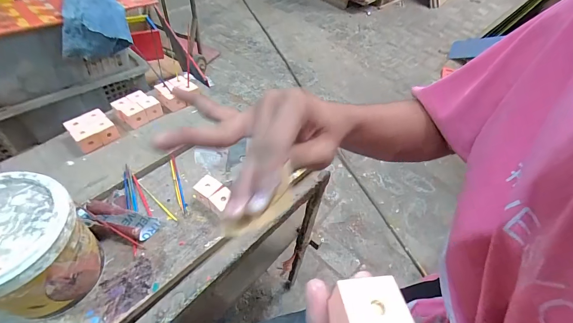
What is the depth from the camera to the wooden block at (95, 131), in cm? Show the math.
Opposite edges: (74, 140), (112, 121)
Physical size parallel to the image plane ≈ 7.3 cm
Size in pixels = √((112 − 74)² + (140 − 121)²) = 42 px
Focal length ≈ 300 px
Distance from the camera = focal length × physical size / size in pixels = 300 × 7.3 / 42 = 52.1 cm
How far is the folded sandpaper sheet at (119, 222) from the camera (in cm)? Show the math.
Opposite edges: (76, 208), (156, 232)
Physical size parallel to the image plane ≈ 11.4 cm
Size in pixels = √((156 − 76)² + (232 − 208)²) = 84 px
Distance from the camera = focal length × physical size / size in pixels = 300 × 11.4 / 84 = 40.7 cm
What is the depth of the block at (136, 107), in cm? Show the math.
Opposite edges: (119, 118), (157, 99)
Physical size parallel to the image plane ≈ 8.0 cm
Size in pixels = √((157 − 119)² + (118 − 99)²) = 42 px
Distance from the camera = focal length × physical size / size in pixels = 300 × 8.0 / 42 = 57.1 cm
